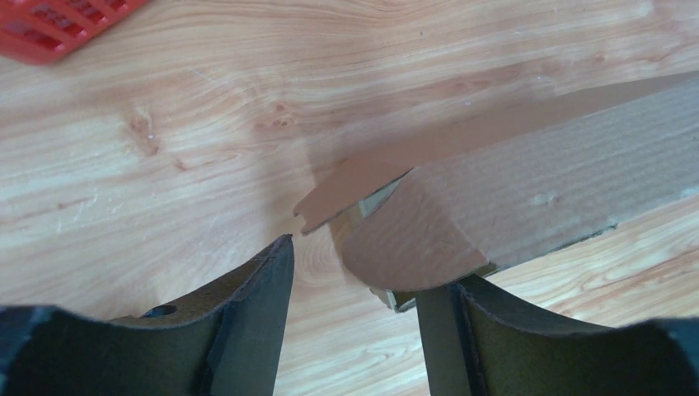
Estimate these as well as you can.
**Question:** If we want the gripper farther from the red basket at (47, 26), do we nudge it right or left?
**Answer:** Right.

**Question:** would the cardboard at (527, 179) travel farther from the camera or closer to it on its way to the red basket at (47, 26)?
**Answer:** Farther.

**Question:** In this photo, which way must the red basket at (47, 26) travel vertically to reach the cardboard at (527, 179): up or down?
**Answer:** Down.

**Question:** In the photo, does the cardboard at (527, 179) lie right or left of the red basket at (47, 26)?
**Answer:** Right.

